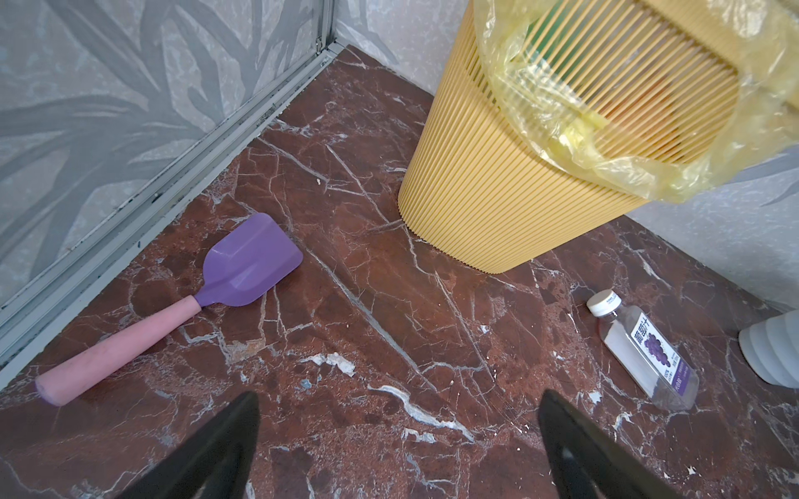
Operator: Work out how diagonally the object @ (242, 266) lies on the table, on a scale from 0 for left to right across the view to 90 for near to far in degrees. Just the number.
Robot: 50
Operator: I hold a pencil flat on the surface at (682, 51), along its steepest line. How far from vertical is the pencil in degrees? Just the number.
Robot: 5
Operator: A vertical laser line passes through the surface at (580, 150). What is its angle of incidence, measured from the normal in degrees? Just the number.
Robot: 72
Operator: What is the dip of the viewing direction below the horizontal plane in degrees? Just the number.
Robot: 58
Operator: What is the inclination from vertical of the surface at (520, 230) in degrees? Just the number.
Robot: 7
